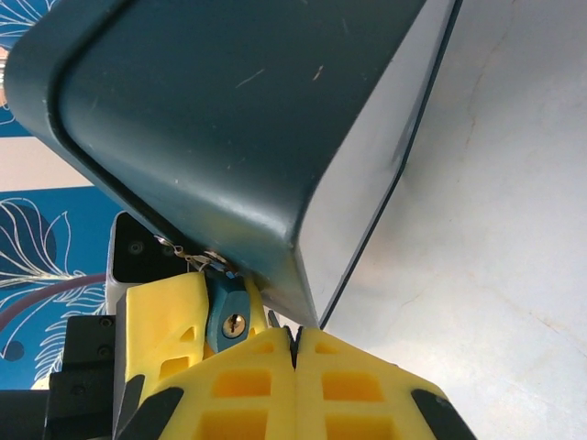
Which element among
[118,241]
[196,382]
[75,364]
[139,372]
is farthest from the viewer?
[118,241]

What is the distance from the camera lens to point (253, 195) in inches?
2.44

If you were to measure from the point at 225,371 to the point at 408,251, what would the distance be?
0.642ft

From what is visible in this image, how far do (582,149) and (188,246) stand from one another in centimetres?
14.7

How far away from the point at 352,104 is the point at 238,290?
0.249 ft

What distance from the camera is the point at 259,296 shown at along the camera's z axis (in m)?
0.129

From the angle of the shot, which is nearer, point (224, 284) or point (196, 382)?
point (196, 382)

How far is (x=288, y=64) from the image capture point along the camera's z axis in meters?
0.068

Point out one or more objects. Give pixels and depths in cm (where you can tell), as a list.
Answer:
- fine chain (183, 252)
- small blue-green padlock (227, 316): 11.8 cm
- white table (495, 229): 17.0 cm
- tin (229, 119): 6.6 cm
- key (272, 318)

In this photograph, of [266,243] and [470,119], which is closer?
[266,243]

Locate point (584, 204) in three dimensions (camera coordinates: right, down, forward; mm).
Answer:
(107, -6, 130)

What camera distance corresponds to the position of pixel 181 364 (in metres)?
0.125

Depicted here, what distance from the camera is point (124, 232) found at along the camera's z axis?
20.3cm

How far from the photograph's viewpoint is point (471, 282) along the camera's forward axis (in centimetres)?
18.8

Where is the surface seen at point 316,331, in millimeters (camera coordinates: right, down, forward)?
(6, 27, 87)

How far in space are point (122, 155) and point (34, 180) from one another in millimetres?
781

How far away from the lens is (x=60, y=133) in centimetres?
7.6

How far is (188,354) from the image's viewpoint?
122 millimetres
